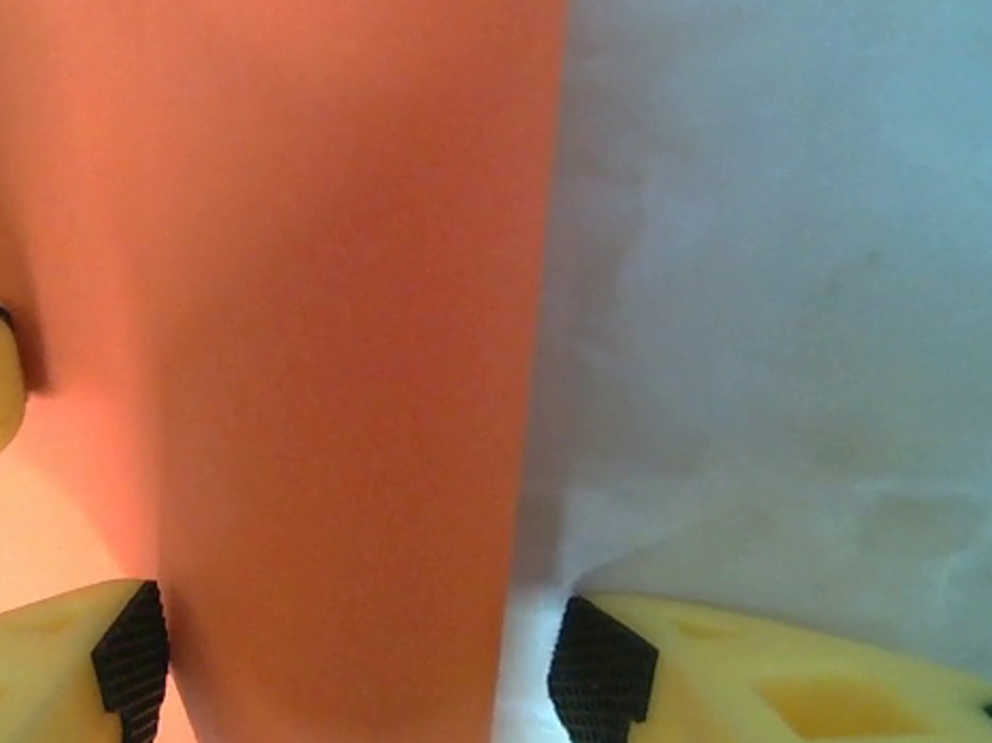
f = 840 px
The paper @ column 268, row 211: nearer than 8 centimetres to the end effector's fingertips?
yep
